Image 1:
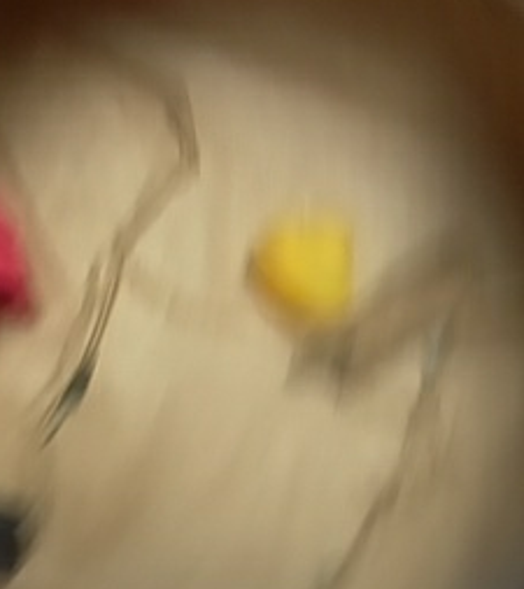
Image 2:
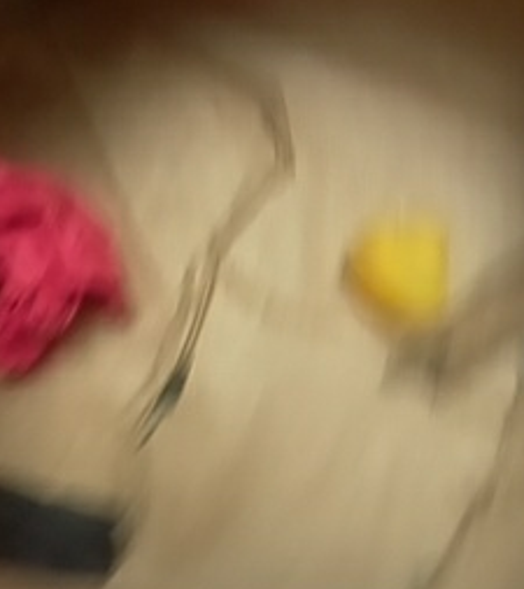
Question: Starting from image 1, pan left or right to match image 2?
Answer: Left.

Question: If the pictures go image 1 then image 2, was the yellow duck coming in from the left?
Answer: Yes.

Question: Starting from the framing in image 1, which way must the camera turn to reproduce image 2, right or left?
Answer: Left.

